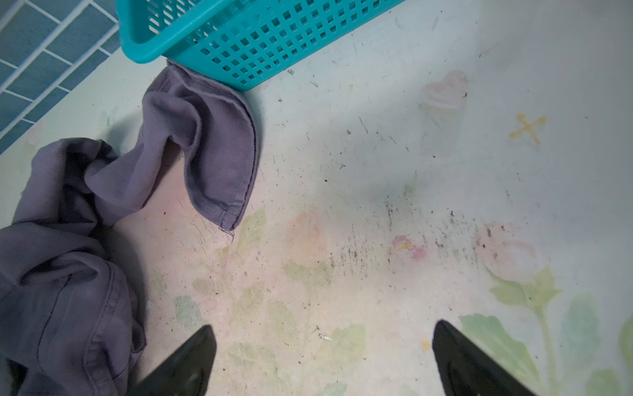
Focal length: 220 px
camera-to-point (179, 312) distance: 25.5cm.
camera-to-point (497, 159) distance: 17.4cm.
camera-to-point (362, 159) distance: 20.9cm.
camera-to-point (418, 174) distance: 19.1cm.
camera-to-point (173, 285) distance: 26.4cm.
camera-to-point (385, 319) distance: 18.4cm.
point (385, 319) distance from point (526, 335): 9.4cm.
point (526, 335) depth: 15.4cm.
